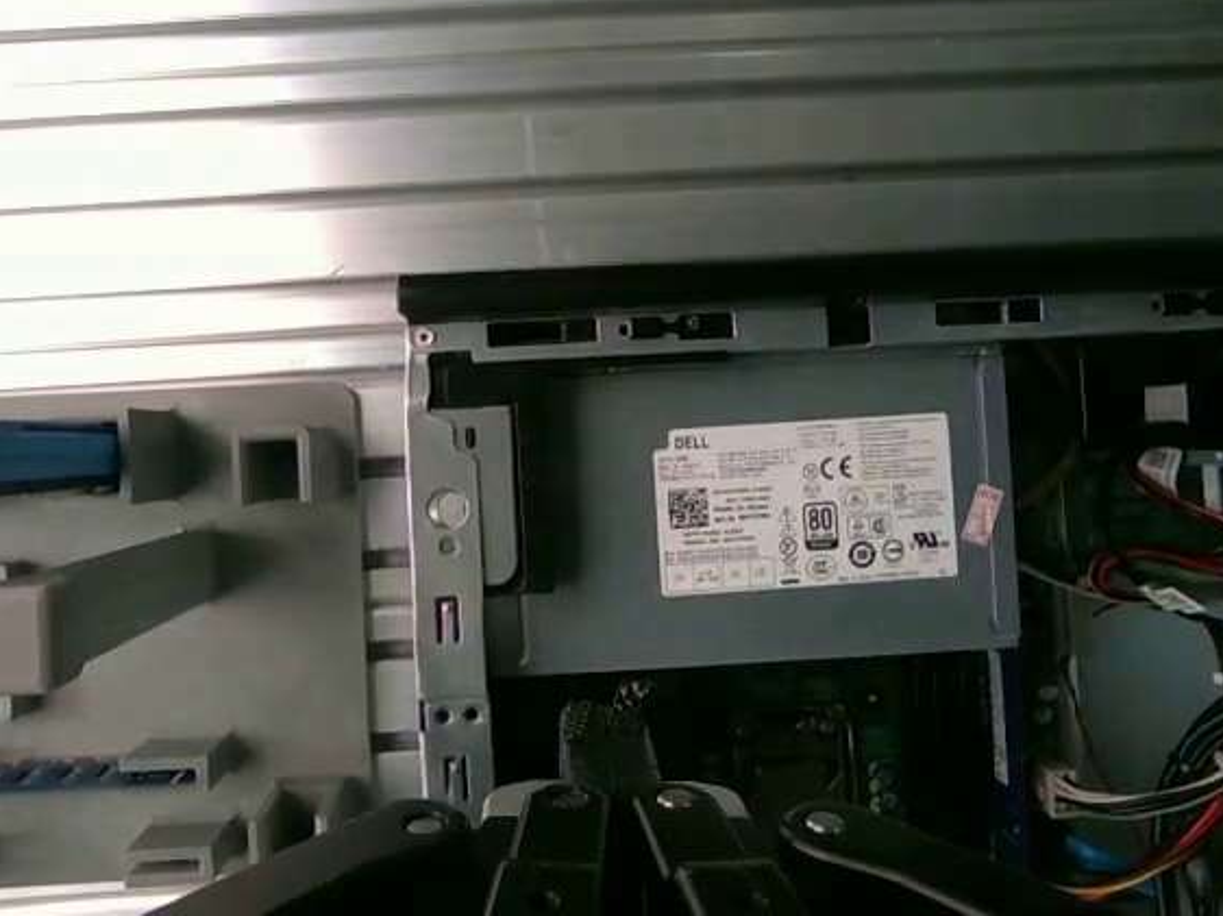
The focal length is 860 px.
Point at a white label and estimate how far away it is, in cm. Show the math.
Location: (825, 501)
Opposite edges: (659, 514), (952, 495)
Apparent size = √((952 − 659)² + (514 − 495)²) = 294 px
Actual size ≈ 7.6 cm
Distance from the camera = focal length × actual size / apparent size = 860 × 7.6 / 294 = 22.2 cm
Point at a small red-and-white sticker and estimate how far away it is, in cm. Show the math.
Location: (980, 523)
Opposite edges: (974, 542), (992, 488)
Apparent size = √((992 − 974)² + (542 − 488)²) = 57 px
Actual size ≈ 1.5 cm
Distance from the camera = focal length × actual size / apparent size = 860 × 1.5 / 57 = 22.6 cm
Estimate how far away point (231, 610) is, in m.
0.364
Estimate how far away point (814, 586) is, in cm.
21.9
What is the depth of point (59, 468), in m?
0.292
